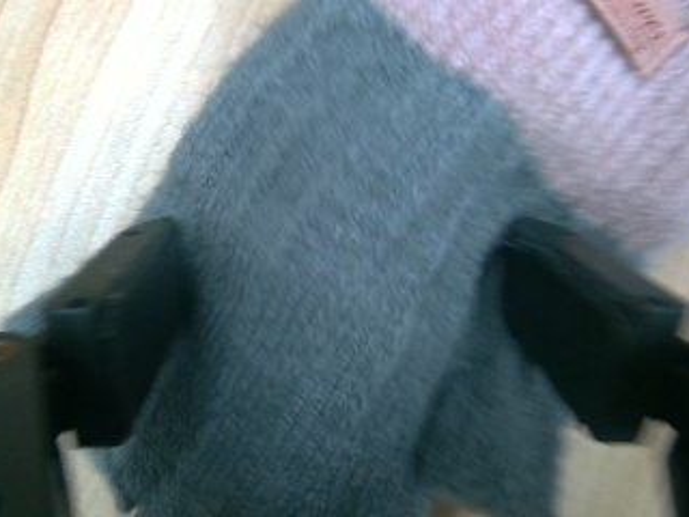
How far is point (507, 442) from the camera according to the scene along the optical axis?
0.313 ft

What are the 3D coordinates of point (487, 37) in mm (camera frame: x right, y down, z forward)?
(32, -50, 107)

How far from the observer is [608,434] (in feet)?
0.24

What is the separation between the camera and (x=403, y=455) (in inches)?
3.65

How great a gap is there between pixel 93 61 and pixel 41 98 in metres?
0.01

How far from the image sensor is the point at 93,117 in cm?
11.0

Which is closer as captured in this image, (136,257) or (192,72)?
(136,257)

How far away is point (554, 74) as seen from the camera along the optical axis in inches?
4.67

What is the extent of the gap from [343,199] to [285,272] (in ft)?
0.06

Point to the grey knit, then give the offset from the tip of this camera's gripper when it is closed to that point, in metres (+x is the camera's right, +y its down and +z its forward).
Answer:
[339, 216], offset (0.002, -0.004, -0.013)

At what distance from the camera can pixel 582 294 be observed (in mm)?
77

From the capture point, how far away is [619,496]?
11.3 centimetres

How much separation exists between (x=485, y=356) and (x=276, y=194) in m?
0.05

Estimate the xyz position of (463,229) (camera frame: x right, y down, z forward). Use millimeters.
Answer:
(24, -6, 97)

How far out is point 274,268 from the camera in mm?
93

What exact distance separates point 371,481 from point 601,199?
0.08m

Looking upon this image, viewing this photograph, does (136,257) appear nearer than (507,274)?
Yes
